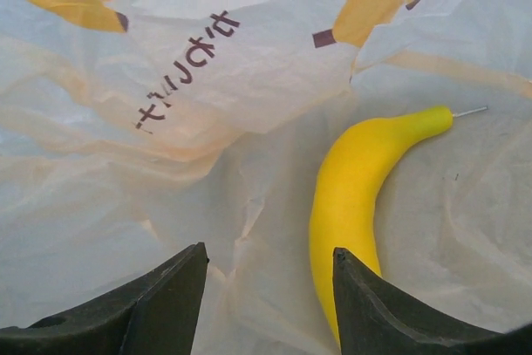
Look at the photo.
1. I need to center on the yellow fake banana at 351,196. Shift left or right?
right
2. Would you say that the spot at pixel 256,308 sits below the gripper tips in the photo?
yes
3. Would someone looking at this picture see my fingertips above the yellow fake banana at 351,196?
no
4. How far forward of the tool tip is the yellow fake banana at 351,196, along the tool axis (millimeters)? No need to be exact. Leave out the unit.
48
